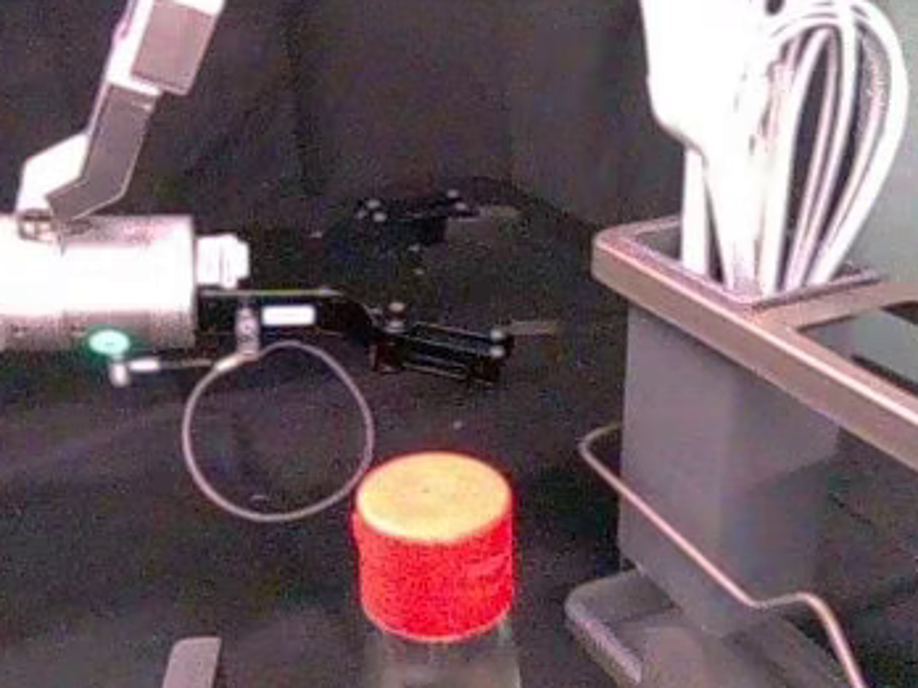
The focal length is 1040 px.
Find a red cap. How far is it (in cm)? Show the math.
Location: (431, 517)
Endpoints: (433, 454), (433, 639)
Size in the image = 639 - 454 = 185 px
Physical size ~ 3.4 cm
Distance = focal length * physical size / size in the image = 1040 * 3.4 / 185 = 19.1 cm
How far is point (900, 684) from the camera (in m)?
0.368
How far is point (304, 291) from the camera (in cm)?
43.0
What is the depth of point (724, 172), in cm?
30.4
